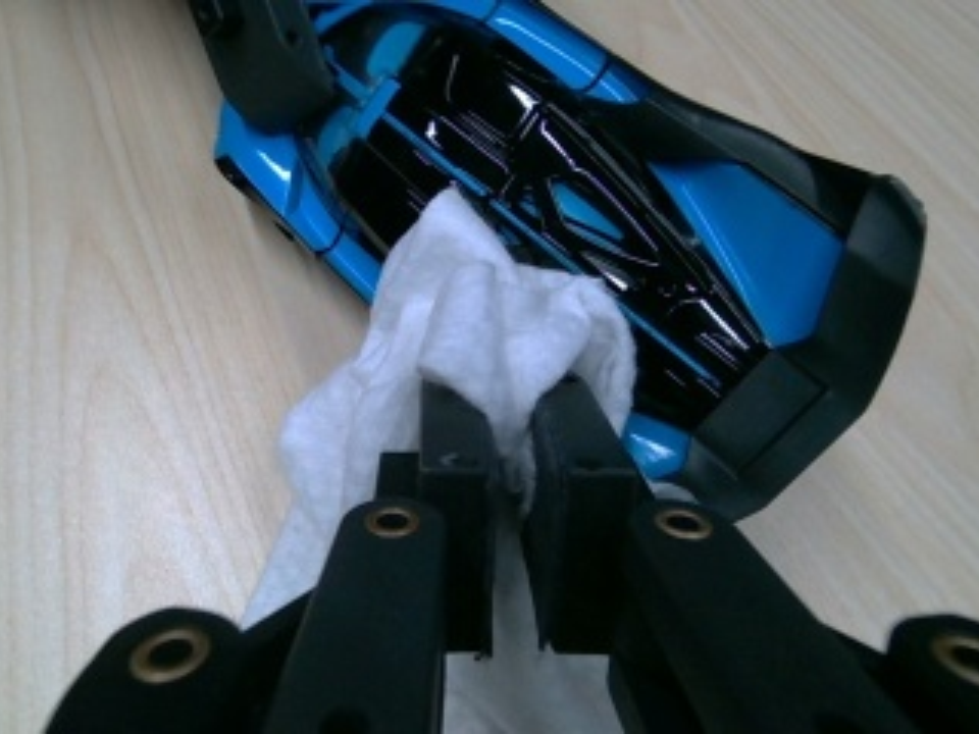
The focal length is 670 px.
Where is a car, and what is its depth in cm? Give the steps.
Pixel: (748, 243)
Edge pixels: (210, 52), (880, 381)
Span in the image = sqrt((880 - 210)^2 + (381 - 52)^2) = 746 px
Actual span: about 13.5 cm
Depth = focal length * actual span / span in the image = 670 * 13.5 / 746 = 12.1 cm
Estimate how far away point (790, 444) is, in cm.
11.3
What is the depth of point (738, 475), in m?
0.12
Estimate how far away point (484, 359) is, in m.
0.09
